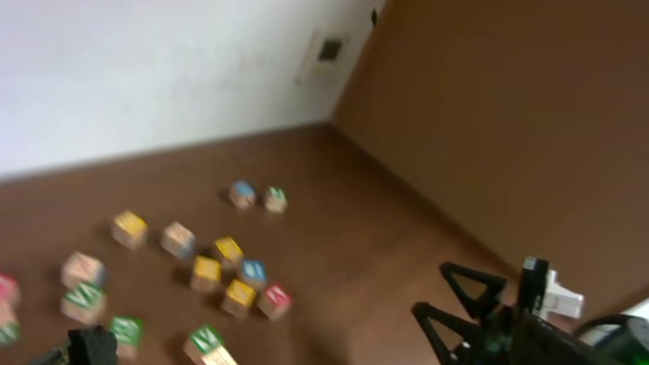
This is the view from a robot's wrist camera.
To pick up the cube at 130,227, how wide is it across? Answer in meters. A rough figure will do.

Something like 0.05 m.

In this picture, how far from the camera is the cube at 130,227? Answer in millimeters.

Looks like 529 mm.

